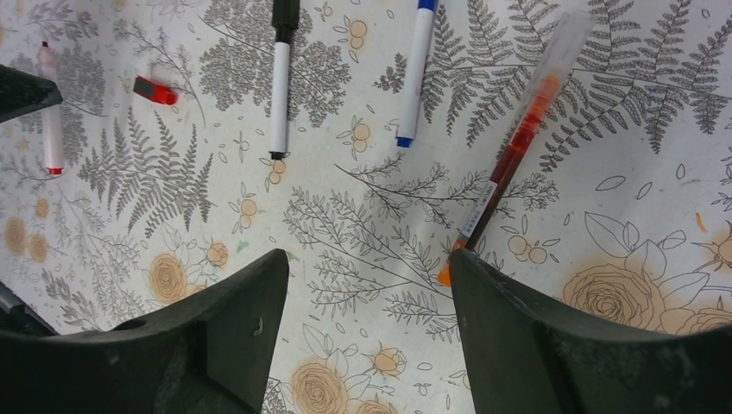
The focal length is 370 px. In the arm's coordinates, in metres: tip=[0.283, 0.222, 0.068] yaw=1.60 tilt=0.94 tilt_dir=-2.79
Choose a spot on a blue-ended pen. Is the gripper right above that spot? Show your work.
Blue-ended pen: at (413, 79)
Going straight down, the gripper lands at: (414, 243)
Gap right in the image ≈ 0.004 m
Gap up in the image ≈ 0.087 m
Image right, in the arm's axes = (cos(yaw), sin(yaw)) = (cos(1.60), sin(1.60)) = (-0.029, 1.000)
Image up, in the arm's axes = (-sin(yaw), cos(yaw)) = (-1.000, -0.029)
Move = gap right · image right + gap up · image up = 0.004 · (-0.029, 1.000) + 0.087 · (-1.000, -0.029) = (-0.087, 0.001) m
Target = tip + move = (0.283, 0.222) + (-0.087, 0.001) = (0.196, 0.223) m
Distance to move = √((-0.087)² + 0.001²) = 0.087 m
Lined up (within 0.02 m)? 0.087 ≥ 0.02, so no
